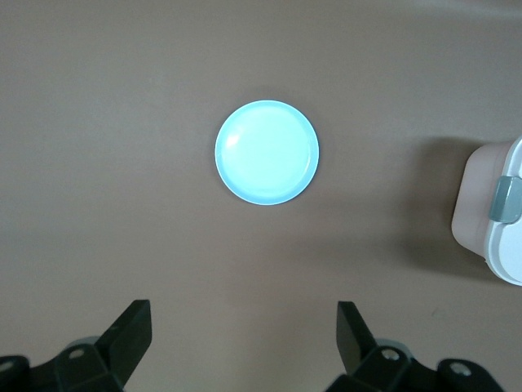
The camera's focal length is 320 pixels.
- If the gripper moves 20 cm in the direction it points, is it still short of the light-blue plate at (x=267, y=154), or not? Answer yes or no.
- Yes
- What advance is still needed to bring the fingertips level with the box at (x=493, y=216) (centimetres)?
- Still 28.4 cm.
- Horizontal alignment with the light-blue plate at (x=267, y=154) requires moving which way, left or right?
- That's right.
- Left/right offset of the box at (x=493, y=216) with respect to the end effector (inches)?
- Just about 13.3 in to the right.
